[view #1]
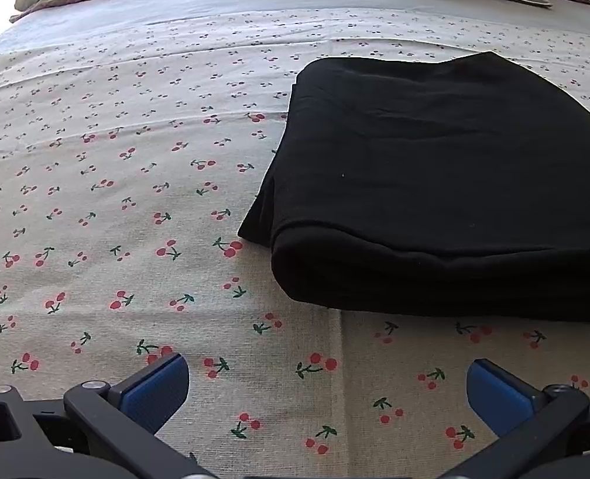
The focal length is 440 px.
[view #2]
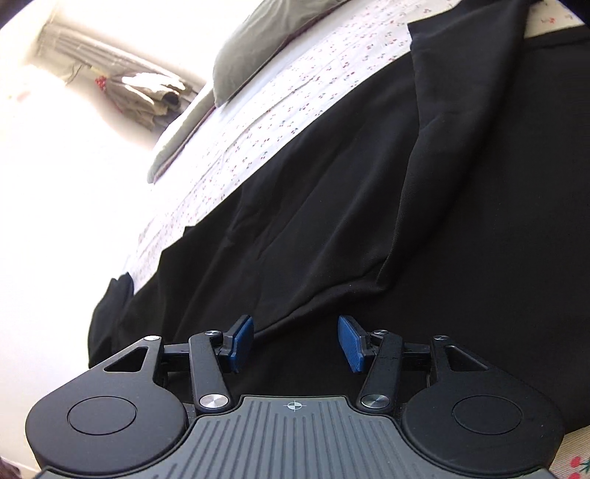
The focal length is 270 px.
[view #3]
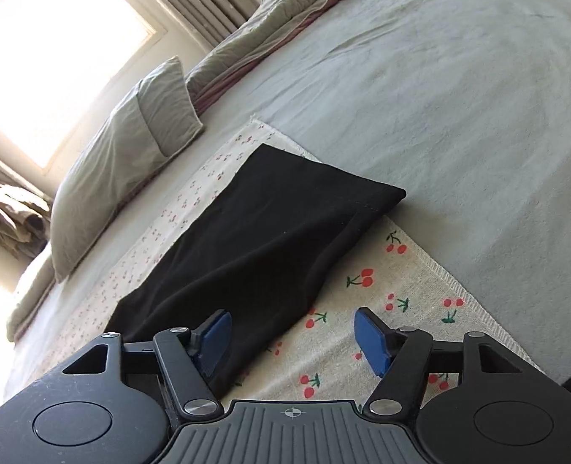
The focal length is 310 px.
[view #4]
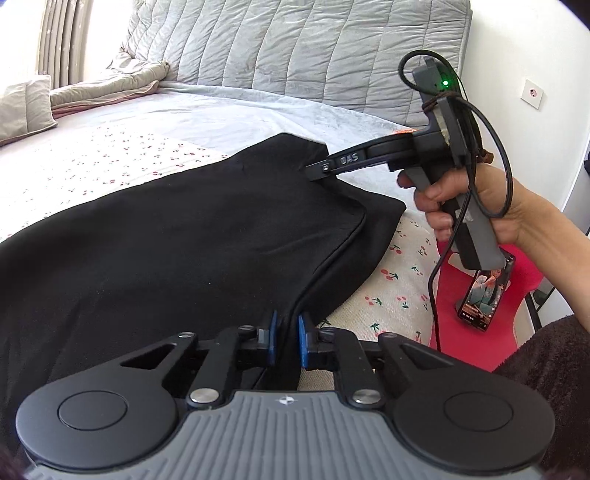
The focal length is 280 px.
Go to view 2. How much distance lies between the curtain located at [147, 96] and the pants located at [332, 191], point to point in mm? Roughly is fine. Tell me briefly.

2475 millimeters or so.

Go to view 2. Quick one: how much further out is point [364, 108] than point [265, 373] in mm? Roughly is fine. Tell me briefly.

The gap is 33 millimeters.

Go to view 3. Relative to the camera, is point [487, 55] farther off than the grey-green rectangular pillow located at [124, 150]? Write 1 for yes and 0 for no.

0

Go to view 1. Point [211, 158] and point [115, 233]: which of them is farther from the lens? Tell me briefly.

The more distant is point [211, 158].

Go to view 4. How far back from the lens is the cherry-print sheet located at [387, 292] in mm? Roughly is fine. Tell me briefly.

The camera is 212 millimeters from the cherry-print sheet located at [387, 292].

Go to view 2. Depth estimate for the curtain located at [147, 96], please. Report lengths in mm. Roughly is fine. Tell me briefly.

The depth is 1830 millimeters.

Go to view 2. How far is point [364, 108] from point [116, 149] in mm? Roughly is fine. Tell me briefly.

Best guess: 2371 millimeters.

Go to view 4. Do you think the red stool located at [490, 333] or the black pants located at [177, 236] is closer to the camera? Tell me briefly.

The black pants, it seems.

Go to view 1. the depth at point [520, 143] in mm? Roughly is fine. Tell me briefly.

It's roughly 268 millimeters from the lens.

